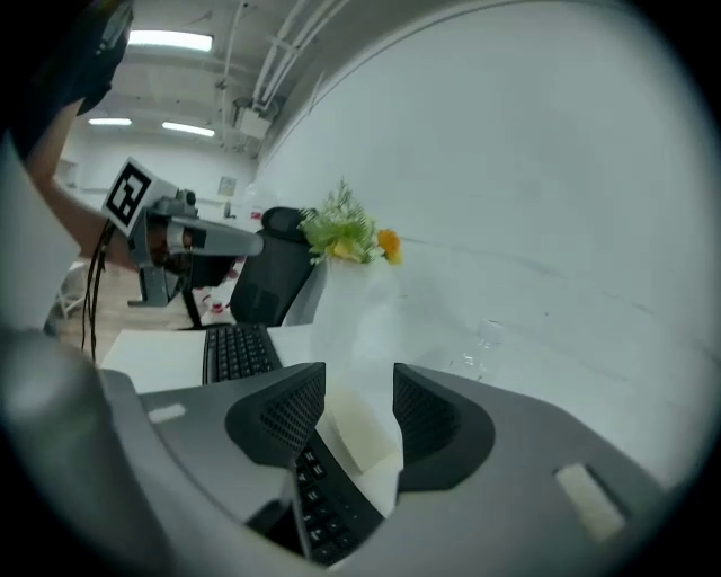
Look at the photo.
### depth from camera for the spot at pixel <409, 228>
Report lengths in centimetres. A rough figure will do. Spell it out.
Thirty-eight centimetres.

### Judging from the image, how far is the spot at pixel <443, 160> from the spot at pixel <409, 228> in centimetres? A rough figure will do. Spell it out.
Eighteen centimetres.

### Using depth, how far is the spot at pixel <233, 300> from the case at <359, 434> in centimetres? A rough figure will do. Spell it out.
Ninety-four centimetres.

### I want to know how far the spot at pixel <224, 242> is from the spot at pixel <299, 383>. Report lengths in centimetres. A rough figure will do. Spell it out.
Fifteen centimetres.

